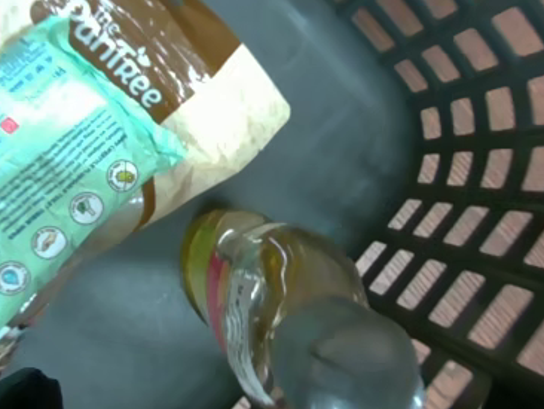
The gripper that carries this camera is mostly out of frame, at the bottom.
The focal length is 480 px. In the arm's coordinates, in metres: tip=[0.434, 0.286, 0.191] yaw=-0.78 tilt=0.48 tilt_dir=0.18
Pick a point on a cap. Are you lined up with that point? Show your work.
Cap: at (344, 362)
Spot straight below the gripper: (210, 326)
Error right in the image ≈ 0.019 m
Error up in the image ≈ 0.005 m (measured in the arm's xy plane; from this camera angle, the point appears below the landing spot)
Image right, in the arm's axes = (cos(yaw), sin(yaw)) = (cos(-0.78), sin(-0.78)) = (0.711, -0.703)
Image up, in the arm's axes = (-sin(yaw), cos(yaw)) = (0.703, 0.711)
Move = error right × image right + error up × image up = 0.019 × (0.711, -0.703) + 0.005 × (0.703, 0.711) = (0.017, -0.010) m
New position = tip + move = (0.434, 0.286) + (0.017, -0.010) = (0.451, 0.276) m
Distance to move = √(0.017² + (-0.010)²) = 0.01972 m
Lined up (within 0.02 m)? 0.01972 < 0.02, so yes
